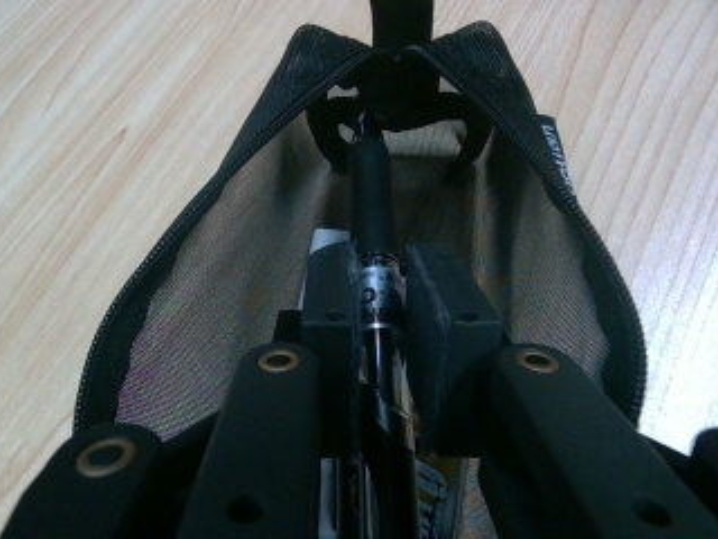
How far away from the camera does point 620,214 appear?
0.172 metres

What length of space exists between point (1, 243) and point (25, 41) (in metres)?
0.121

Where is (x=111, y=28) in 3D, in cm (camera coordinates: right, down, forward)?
(-12.6, -12.3, 24.0)

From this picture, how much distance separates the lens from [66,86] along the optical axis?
228mm

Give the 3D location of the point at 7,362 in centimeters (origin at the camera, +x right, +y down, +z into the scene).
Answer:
(-13.3, 3.5, 17.6)

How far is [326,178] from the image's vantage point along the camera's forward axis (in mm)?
190

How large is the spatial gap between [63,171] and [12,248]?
0.129 ft

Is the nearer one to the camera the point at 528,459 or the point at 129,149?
the point at 528,459

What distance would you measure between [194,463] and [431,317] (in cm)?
4.3

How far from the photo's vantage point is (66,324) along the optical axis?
7.07 inches

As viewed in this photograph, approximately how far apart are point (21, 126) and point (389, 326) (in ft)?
0.726

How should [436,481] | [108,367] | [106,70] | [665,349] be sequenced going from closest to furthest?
[108,367] → [436,481] → [665,349] → [106,70]

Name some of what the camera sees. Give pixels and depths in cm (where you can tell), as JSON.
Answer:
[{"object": "black mesh pencil case", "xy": [218, 304]}, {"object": "black pen", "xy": [371, 212], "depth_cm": 11.5}]

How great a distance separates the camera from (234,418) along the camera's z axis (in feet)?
0.201

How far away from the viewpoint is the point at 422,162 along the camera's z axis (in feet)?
0.615

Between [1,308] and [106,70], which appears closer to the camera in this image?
[1,308]

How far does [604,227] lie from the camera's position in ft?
0.562

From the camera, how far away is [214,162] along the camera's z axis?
20.0cm
